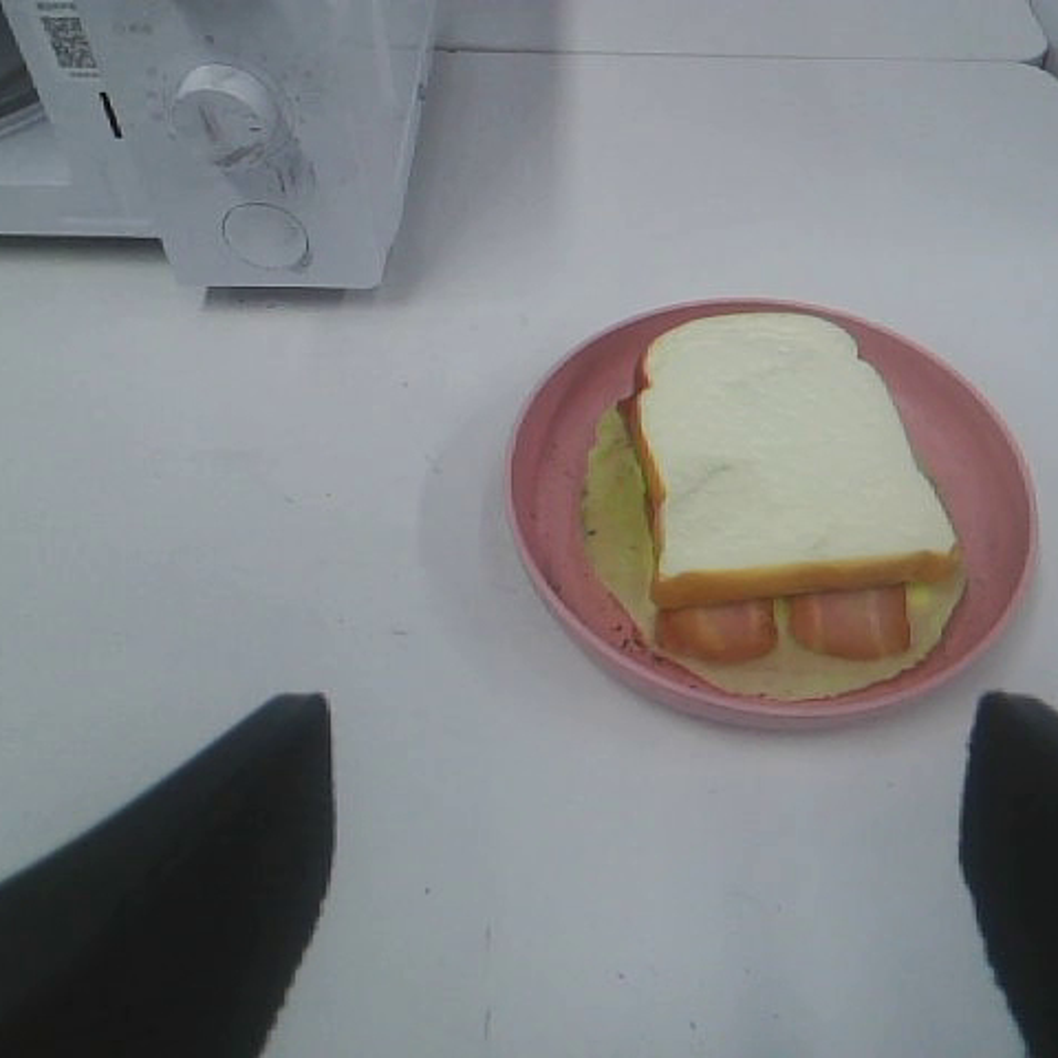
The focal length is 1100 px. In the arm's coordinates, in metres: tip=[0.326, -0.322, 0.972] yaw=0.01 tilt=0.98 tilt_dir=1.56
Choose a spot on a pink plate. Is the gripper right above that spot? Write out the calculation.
Pink plate: pixel (984, 450)
Where the gripper would land: below the picture
Offset right in the picture ≈ 0.151 m
Offset up in the picture ≈ 0.228 m
Picture right, in the arm's axes = (cos(yaw), sin(yaw)) = (cos(0.01), sin(0.01)) = (1.000, 0.010)
Picture up, in the arm's axes = (-sin(yaw), cos(yaw)) = (-0.010, 1.000)
Move = offset right * picture right + offset up * picture up = 0.151 * (1.000, 0.010) + 0.228 * (-0.010, 1.000) = (0.149, 0.230) m
Goal = tip + move = (0.326, -0.322) + (0.149, 0.230) = (0.475, -0.092) m
Distance to move = sqrt(0.149^2 + 0.230^2) = 0.274 m
Lined up (within 0.02 m)? 0.274 >= 0.02, so no
